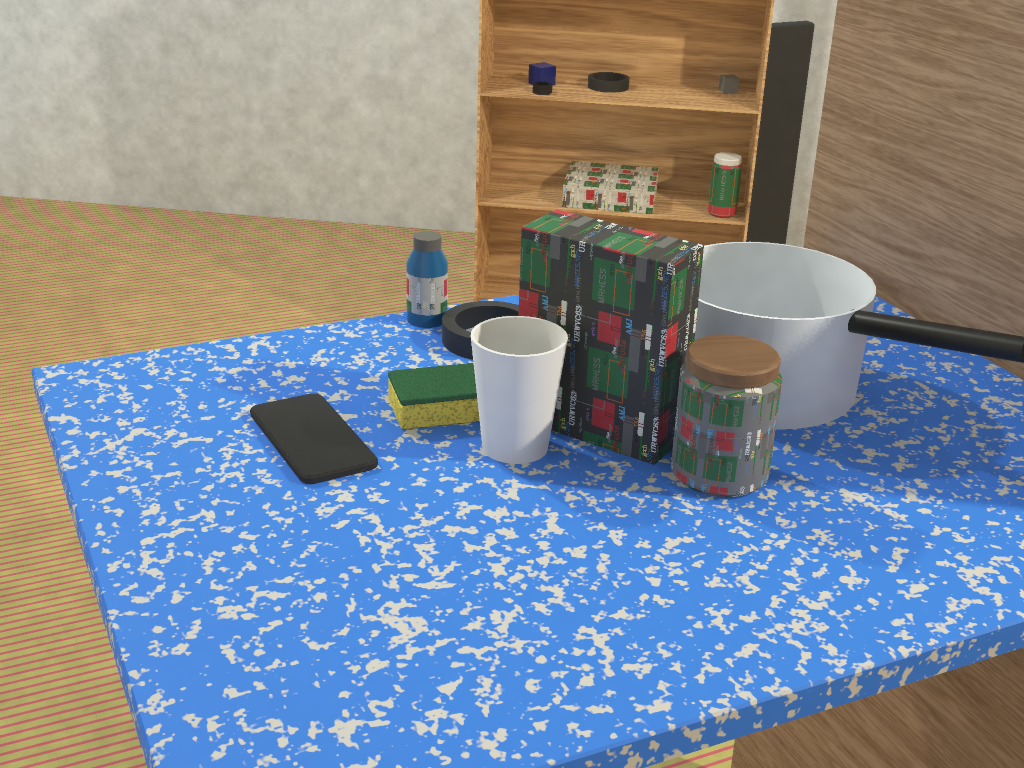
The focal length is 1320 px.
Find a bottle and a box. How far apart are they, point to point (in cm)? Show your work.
Bottle: at (427, 281), depth ≈ 140.9 cm
Box: at (613, 325), depth ≈ 115.1 cm
Offset across the image ≈ 18.8 cm
Depth offset = 140.9 - 115.1 = 25.8 cm
Distance = √(offset across the image² + depth offset²) = √(18.8² + 25.8²) = 31.9 cm
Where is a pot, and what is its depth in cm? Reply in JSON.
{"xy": [819, 342], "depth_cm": 121.3}
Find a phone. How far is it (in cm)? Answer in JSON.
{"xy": [313, 438], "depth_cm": 119.0}
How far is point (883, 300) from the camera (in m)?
1.543
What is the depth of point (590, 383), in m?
1.188
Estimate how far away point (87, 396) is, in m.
1.267
